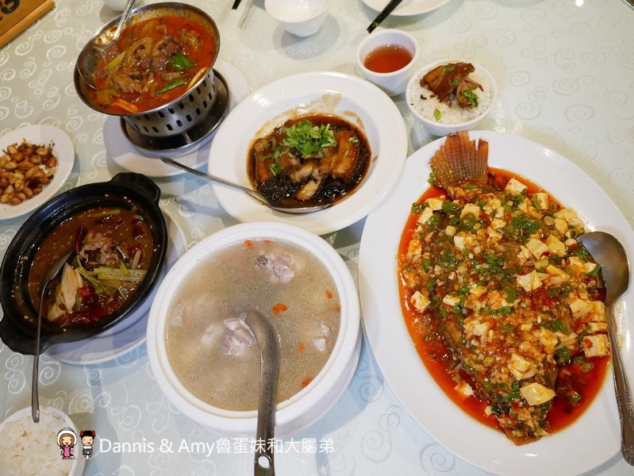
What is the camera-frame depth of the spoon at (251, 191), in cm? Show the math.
Opposite edges: (161, 160), (326, 209)
Actual size across the line of sight ~ 21.3 cm
Size in the image = sqrt((326 - 161)**2 + (209 - 160)**2) = 172 px
Focal length ~ 550 px
Distance = focal length * actual size / size in the image = 550 * 21.3 / 172 = 68.1 cm
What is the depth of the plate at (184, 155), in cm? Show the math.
Opposite edges: (109, 157), (248, 86)
Actual size across the line of sight ~ 22.3 cm
Size in the image = sqrt((248 - 109)**2 + (157 - 86)**2) = 156 px
Distance = focal length * actual size / size in the image = 550 * 22.3 / 156 = 78.6 cm
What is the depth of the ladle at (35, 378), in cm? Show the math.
Opposite edges: (68, 251), (34, 422)
Actual size across the line of sight ~ 18.8 cm
Size in the image = sqrt((68 - 34)**2 + (422 - 251)**2) = 174 px
Distance = focal length * actual size / size in the image = 550 * 18.8 / 174 = 59.4 cm
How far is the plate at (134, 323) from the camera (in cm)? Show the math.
Opposite edges: (182, 227), (65, 363)
Actual size across the line of sight ~ 22.0 cm
Size in the image = sqrt((182 - 65)**2 + (363 - 227)**2) = 179 px
Distance = focal length * actual size / size in the image = 550 * 22.0 / 179 = 67.6 cm
